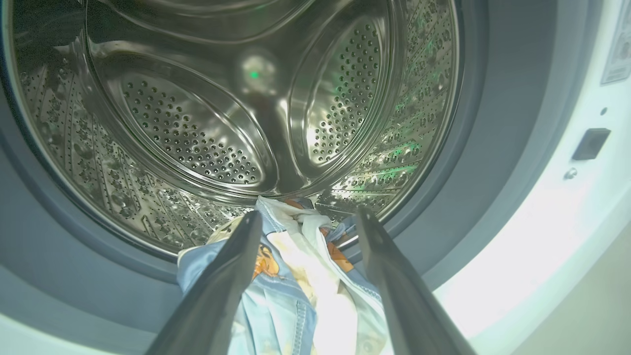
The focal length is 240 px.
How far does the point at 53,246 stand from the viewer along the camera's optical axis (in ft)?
0.43

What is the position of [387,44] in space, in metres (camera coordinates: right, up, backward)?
(0.130, 0.261, -0.423)

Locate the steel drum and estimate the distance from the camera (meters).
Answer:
[197, 123], 0.424 meters

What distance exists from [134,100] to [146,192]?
151mm

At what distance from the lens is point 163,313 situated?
162mm

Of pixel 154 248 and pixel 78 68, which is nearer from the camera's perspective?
pixel 154 248

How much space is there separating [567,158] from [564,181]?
21mm

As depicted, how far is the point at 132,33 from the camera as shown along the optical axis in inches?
13.01

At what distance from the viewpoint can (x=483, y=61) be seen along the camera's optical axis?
5.96 inches

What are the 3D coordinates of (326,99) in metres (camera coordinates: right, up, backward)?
(0.023, 0.171, -0.452)

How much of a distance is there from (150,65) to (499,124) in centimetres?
45.2

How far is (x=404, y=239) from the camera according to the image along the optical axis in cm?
21.6

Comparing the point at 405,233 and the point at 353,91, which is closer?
the point at 405,233

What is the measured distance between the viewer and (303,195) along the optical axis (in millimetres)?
526

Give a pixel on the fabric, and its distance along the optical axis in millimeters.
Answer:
(296, 276), 191 millimeters

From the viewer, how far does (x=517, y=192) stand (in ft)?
0.49

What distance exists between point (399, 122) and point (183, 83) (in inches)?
14.60

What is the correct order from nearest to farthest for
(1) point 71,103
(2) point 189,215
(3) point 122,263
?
(3) point 122,263 < (1) point 71,103 < (2) point 189,215

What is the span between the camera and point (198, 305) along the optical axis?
0.204 ft
